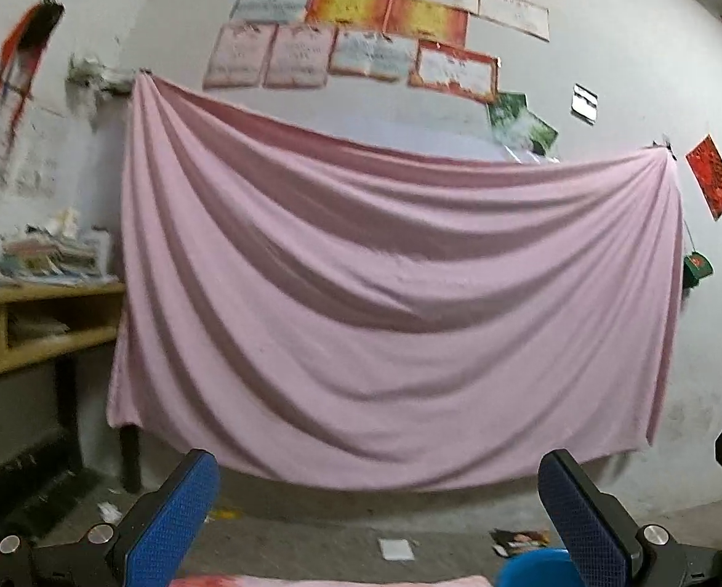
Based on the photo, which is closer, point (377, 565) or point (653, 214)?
point (377, 565)

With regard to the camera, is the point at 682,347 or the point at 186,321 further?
the point at 682,347

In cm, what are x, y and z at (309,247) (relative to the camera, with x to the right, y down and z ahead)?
(-13.5, -12.2, 98.5)

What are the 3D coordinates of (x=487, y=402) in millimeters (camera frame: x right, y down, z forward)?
(361, 304, 1001)

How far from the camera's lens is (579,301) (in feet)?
3.38

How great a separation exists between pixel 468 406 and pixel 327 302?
0.49 metres

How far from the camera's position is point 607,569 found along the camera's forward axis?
5.1 cm

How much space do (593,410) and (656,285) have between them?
49.0cm

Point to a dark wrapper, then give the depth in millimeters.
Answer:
(521, 539), 1031 millimeters

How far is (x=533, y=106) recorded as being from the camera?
1060 millimetres

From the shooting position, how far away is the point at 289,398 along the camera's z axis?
37.03 inches

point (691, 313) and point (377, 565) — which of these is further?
point (691, 313)

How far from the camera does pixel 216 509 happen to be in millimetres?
1026

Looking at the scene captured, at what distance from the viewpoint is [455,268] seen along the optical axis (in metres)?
1.02

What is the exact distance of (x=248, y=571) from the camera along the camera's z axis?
0.78 metres

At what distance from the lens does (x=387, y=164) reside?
3.240 ft

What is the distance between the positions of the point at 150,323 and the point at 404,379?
0.71 meters

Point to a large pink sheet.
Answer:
[389,322]

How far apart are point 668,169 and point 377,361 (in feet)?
4.30
